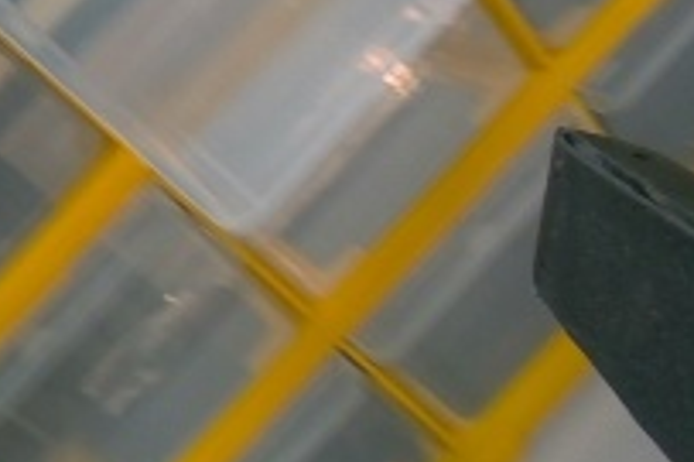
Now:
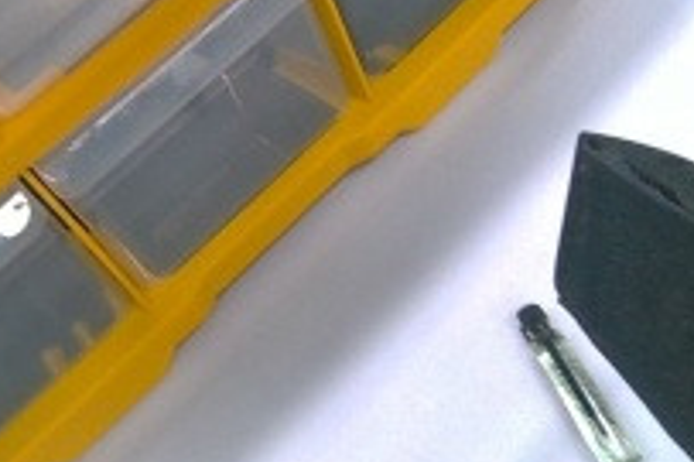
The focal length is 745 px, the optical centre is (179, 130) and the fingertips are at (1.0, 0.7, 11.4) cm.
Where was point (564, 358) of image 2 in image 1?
out of view
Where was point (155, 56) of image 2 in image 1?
[446, 225]
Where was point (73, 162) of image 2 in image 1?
[381, 328]
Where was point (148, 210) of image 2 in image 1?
[451, 359]
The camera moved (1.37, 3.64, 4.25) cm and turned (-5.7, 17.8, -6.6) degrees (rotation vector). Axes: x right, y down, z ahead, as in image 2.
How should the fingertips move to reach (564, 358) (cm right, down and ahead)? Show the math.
Same point in image 1: out of view, so can't triangulate
Estimated depth ~ 22.3 cm
Right of the camera = (x - centre x) * depth / focal length = (564 - 179) * 22.3 / 745 = 11.5 cm
Down from the camera = (y - centre y) * depth / focal length = (358 - 130) * 22.3 / 745 = 6.8 cm
Offset = (right, down, depth) - fingertips = (11.5, 6.8, 22.3) - (1.0, 0.7, 11.4) = (10.5, 6.1, 10.9) cm
Between the fingers? no
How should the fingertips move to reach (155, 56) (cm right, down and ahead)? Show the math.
Same point in image 1: (446, 225)
Lens distortion: small
Corrected for the turn = (446, 225) rotated by (5.7, -17.8, 6.6) degrees = (196, 162)
Parallax in y = 162 - 56 = 106 px
Pixels from centre = 162 - 130 = 32 px
Depth = (focal length * move down - pixels from centre * move ahead) / parallax = (745 * 3.64 - 32 * 4.25) / 106 = (2711.8 - 136) / 106 = 2575.8 / 106 = 24.3 cm
Right of the camera = (x - centre x) * depth / focal length = (155 - 179) * 24.3 / 745 = -0.8 cm
Down from the camera = (y - centre y) * depth / focal length = (56 - 130) * 24.3 / 745 = -2.4 cm
Offset = (right, down, depth) - fingertips = (-0.8, -2.4, 24.3) - (1.0, 0.7, 11.4) = (-1.8, -3.1, 12.9) cm
Between the fingers? no
